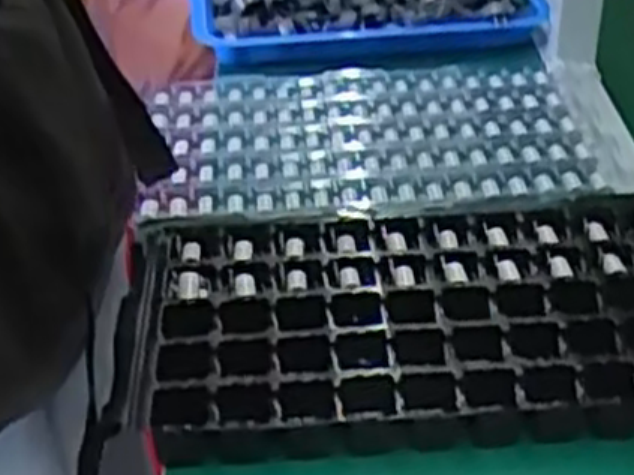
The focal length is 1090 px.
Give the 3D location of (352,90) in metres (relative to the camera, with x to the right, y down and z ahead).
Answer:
(0.029, -0.118, 0.872)

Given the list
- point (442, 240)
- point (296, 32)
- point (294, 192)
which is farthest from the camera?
point (296, 32)

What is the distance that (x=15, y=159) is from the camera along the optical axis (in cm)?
47.4

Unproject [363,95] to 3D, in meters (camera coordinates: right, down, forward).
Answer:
(0.037, -0.114, 0.869)

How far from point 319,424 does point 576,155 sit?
336 millimetres

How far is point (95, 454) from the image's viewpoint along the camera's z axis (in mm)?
570

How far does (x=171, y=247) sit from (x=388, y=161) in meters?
0.181

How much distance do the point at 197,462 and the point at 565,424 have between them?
0.634 feet

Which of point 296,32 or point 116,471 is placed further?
point 296,32

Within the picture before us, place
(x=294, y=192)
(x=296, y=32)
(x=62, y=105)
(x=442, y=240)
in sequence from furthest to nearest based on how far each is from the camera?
(x=296, y=32) > (x=294, y=192) > (x=442, y=240) > (x=62, y=105)

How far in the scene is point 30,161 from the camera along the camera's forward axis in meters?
0.486

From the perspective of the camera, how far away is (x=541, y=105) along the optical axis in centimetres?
84.8

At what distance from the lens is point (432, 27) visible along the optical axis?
37.06 inches

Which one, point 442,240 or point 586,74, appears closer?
point 442,240

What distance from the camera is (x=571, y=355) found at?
58.9 centimetres

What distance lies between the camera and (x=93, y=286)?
1.920ft

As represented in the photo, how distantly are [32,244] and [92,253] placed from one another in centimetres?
6.6

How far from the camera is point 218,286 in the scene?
0.649 meters

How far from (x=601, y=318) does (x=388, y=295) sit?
0.405 ft

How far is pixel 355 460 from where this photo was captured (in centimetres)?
56.7

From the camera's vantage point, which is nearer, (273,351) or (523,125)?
(273,351)

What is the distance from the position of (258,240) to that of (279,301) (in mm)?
60

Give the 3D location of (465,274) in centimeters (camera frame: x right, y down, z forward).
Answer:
(9.0, 2.3, 65.9)
